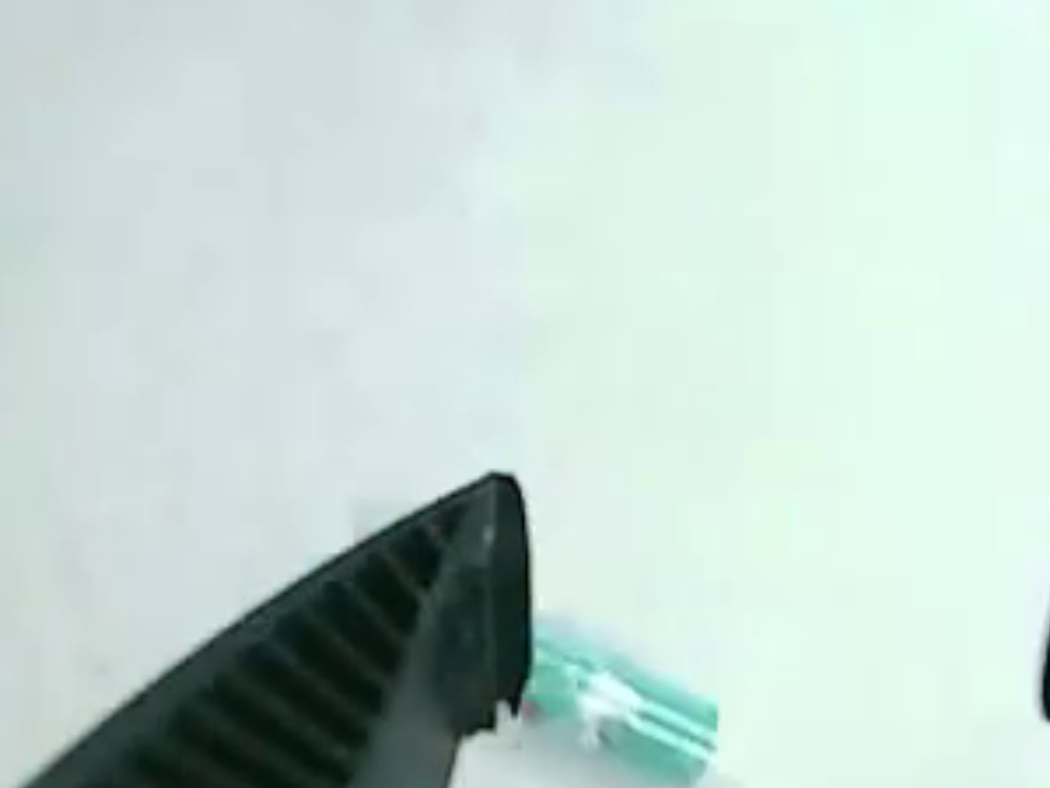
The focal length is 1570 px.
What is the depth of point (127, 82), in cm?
34.3
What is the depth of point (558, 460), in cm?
34.9
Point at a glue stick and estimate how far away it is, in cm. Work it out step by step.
Position in the image: (621, 712)
Endpoints: (598, 750), (638, 665)
Apparent size = sqrt((638 - 598)^2 + (750 - 665)^2) = 94 px
True size: about 2.0 cm
Distance from the camera = focal length * true size / apparent size = 1570 * 2.0 / 94 = 33.4 cm
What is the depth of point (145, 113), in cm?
34.2
